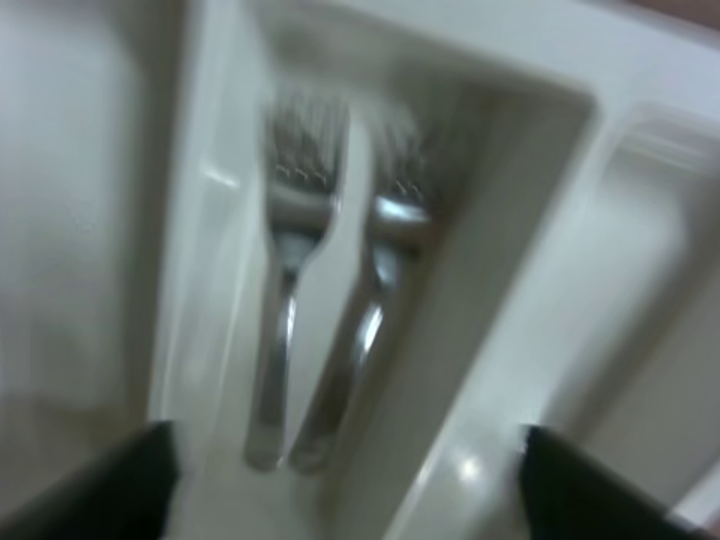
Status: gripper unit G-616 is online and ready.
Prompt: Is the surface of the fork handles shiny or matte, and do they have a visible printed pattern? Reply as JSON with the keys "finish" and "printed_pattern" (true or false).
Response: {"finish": "shiny", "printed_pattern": false}

Prompt: Estimate depth: the spot at pixel (x=542, y=59). Measure in meters. No need to be exact. Number only.
Response: 0.12

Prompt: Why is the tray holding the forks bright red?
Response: The tray isn't bright red; it is a pale whitish-grey.

Prompt: Please estimate how far the spot at pixel (x=12, y=89) lies from the spot at pixel (x=542, y=59). Measure in meters. No need to be exact. Number only.
Response: 0.18

Prompt: Can you estimate how far the spot at pixel (x=143, y=56) is from the container at (x=513, y=210), in meters? No need to be exact. Number only.
Response: 0.13

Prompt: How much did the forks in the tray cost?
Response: The photo can't tell us what the forks cost.

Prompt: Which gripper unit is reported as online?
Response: G-616

